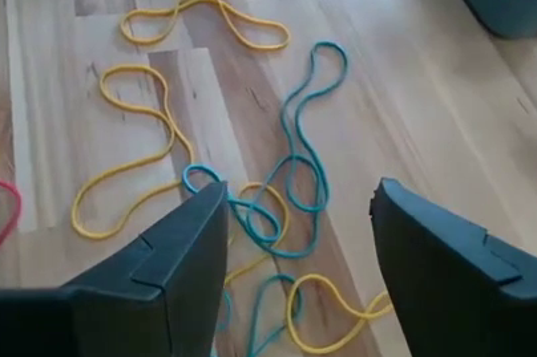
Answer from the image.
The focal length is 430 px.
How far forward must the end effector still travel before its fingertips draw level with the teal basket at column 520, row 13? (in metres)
0.290m

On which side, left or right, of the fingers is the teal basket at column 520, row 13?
right

